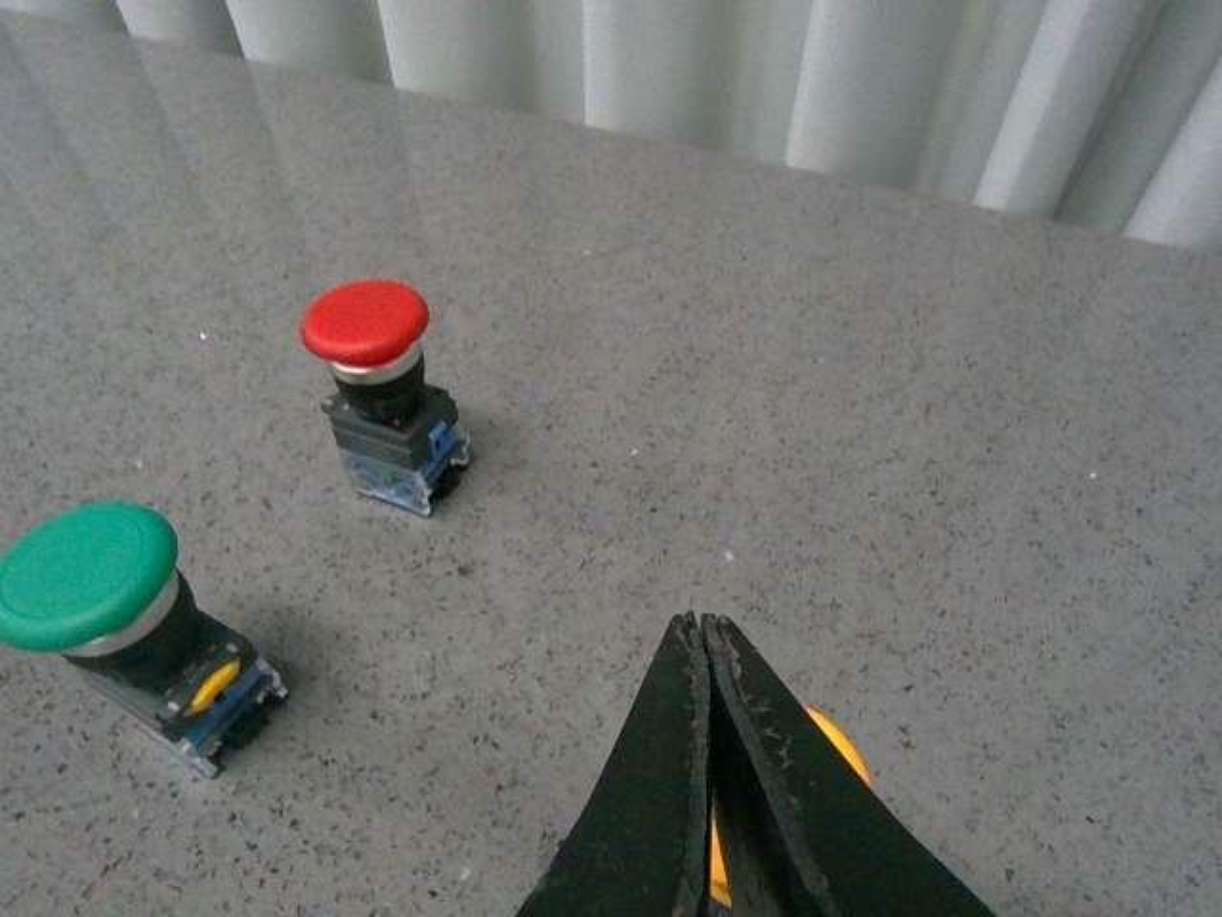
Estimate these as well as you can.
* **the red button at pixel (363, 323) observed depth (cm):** 23
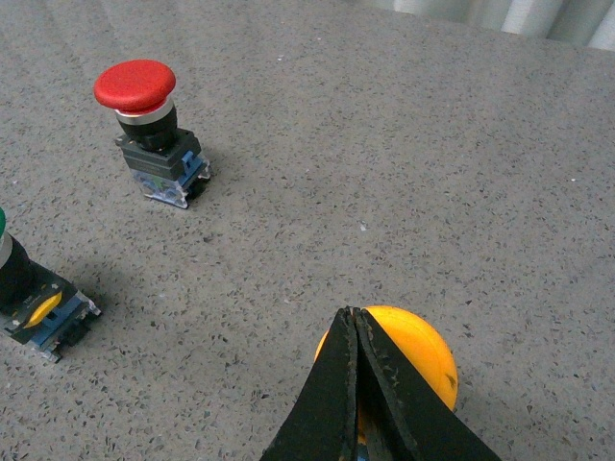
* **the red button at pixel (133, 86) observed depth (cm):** 18
